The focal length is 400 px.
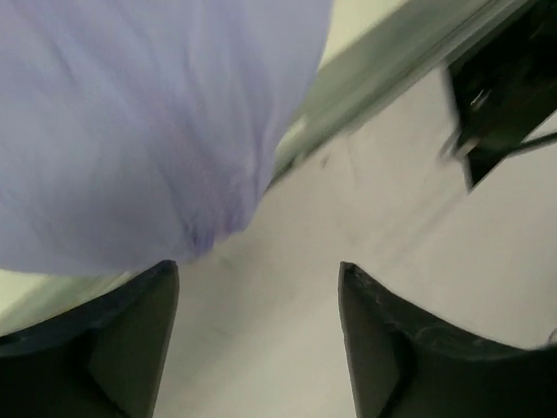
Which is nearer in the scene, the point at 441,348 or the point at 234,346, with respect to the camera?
the point at 441,348

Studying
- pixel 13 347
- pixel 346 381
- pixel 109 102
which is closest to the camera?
pixel 13 347

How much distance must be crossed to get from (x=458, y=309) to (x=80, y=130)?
0.380 meters

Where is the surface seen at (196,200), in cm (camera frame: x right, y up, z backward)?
(-4.9, 0.5, -23.6)

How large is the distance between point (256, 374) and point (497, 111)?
0.282 meters

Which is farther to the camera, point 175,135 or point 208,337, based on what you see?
point 208,337

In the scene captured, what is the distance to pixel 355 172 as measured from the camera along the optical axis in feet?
0.918

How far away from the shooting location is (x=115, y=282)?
23.0 centimetres

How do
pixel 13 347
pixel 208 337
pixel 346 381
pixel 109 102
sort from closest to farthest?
1. pixel 13 347
2. pixel 109 102
3. pixel 208 337
4. pixel 346 381

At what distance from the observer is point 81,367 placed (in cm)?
7.4

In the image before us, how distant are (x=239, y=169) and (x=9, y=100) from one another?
0.120 meters

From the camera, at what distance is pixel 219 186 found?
240 mm

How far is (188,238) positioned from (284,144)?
0.273 ft

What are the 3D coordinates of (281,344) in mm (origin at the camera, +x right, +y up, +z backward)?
(2, -105, -301)

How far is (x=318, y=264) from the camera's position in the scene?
29.2cm

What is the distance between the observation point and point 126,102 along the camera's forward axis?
20.2 centimetres

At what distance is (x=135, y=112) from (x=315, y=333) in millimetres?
213

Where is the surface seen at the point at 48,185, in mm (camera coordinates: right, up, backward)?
(-116, 12, -197)

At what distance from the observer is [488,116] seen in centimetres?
31.9

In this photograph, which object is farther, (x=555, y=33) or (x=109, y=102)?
(x=555, y=33)

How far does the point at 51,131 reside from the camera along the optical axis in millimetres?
190

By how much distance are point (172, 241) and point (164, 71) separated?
0.096 metres

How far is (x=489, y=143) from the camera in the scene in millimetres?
336
